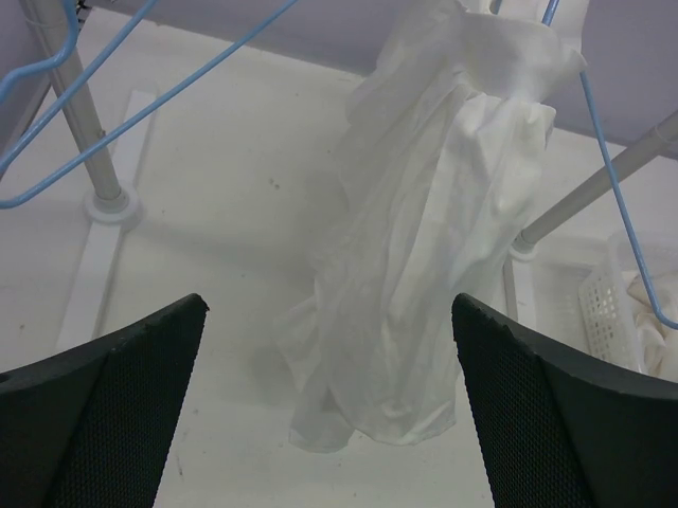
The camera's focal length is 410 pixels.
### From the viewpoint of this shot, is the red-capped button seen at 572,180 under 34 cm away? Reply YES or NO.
I'd need a view that shows the red-capped button, and this one doesn't.

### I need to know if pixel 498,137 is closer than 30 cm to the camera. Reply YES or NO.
YES

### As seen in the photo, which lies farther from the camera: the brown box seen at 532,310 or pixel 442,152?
I'd need a view that shows the brown box, and this one doesn't.

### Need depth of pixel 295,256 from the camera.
51.2 cm

